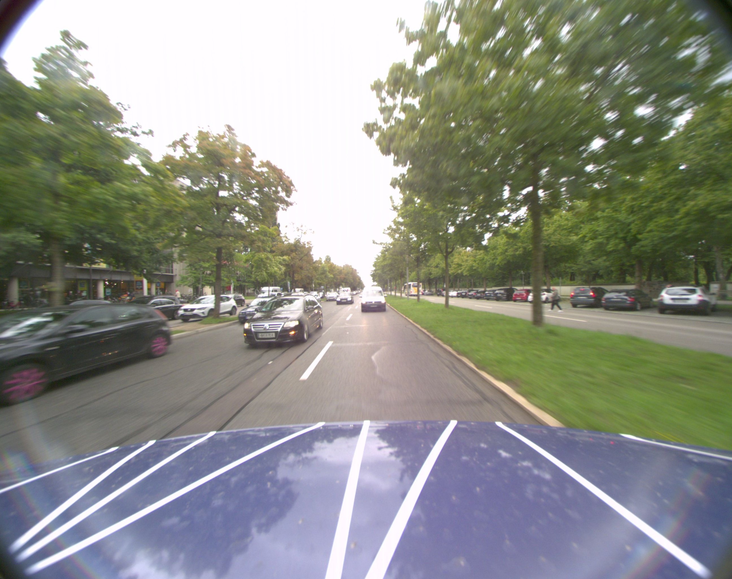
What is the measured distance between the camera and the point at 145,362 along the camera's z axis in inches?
247

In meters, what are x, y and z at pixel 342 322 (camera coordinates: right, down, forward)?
(-1.30, 1.57, 13.55)

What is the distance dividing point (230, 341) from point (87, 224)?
500cm

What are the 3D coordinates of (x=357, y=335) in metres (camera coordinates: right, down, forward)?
(-0.35, 1.58, 9.47)

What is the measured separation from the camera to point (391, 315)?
1568 centimetres

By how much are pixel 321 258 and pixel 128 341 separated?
37.4 metres

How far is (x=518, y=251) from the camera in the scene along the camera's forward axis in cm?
3052

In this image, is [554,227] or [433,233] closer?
[433,233]

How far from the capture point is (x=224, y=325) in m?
13.1

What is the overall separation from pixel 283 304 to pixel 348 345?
9.05 ft

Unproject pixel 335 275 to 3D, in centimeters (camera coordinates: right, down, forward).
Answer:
(-602, -322, 4866)

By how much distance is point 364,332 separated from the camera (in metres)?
10.1

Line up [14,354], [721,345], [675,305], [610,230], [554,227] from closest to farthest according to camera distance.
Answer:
[14,354] → [721,345] → [675,305] → [610,230] → [554,227]

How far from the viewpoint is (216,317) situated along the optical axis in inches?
538

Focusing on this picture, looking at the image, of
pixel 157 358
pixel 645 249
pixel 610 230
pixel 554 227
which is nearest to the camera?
pixel 157 358

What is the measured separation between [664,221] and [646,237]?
2.25 metres

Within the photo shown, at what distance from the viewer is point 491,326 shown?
9034 millimetres

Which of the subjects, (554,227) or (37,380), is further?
(554,227)

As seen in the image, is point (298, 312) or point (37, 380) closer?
point (37, 380)

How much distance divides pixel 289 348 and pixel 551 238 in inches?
1240

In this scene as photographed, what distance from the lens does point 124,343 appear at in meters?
5.70

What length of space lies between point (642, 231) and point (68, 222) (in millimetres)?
28133

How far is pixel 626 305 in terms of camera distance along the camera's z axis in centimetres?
1696
